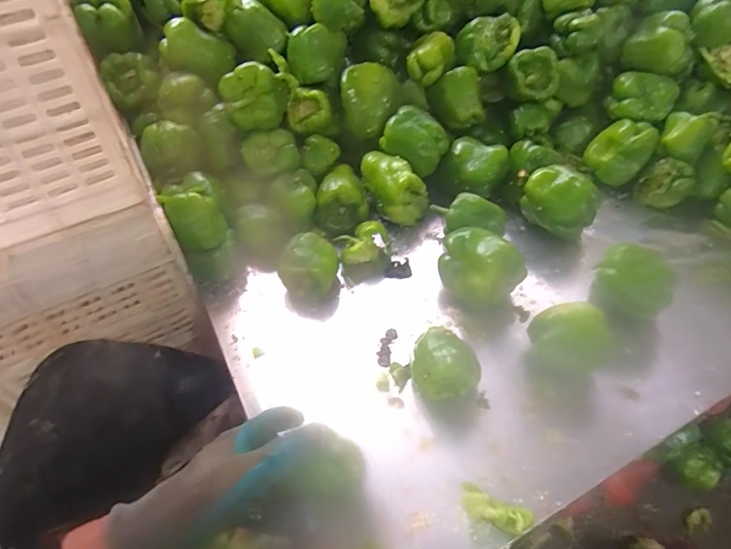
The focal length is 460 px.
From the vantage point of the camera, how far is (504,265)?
56.3cm

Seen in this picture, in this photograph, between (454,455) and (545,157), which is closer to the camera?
(454,455)

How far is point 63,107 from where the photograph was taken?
17.13 inches

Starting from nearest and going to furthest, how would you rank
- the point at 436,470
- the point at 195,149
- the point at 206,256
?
the point at 436,470, the point at 206,256, the point at 195,149

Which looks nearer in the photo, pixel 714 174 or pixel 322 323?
pixel 322 323

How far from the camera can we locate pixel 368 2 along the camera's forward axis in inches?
27.62

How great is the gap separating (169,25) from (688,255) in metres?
0.818

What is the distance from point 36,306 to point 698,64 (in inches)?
39.80

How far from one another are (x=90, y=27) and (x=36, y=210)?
312 mm

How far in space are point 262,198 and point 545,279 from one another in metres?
0.425

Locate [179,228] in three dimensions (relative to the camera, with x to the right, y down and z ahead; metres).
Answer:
(-0.237, -0.058, 0.585)

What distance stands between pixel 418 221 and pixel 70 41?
48.0 centimetres

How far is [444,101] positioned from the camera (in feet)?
2.342

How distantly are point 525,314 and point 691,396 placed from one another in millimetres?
199

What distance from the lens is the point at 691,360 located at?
554 mm

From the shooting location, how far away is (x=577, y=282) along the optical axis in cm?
65.7

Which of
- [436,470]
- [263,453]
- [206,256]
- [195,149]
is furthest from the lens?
[195,149]

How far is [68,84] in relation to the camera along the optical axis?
430 mm

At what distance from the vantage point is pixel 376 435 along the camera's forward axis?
507 millimetres

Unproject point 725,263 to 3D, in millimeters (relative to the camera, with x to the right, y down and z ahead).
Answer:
(519, -16, 663)

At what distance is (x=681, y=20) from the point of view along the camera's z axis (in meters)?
0.685

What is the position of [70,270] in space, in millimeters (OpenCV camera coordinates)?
(-347, -5, 539)

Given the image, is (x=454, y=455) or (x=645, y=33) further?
(x=645, y=33)
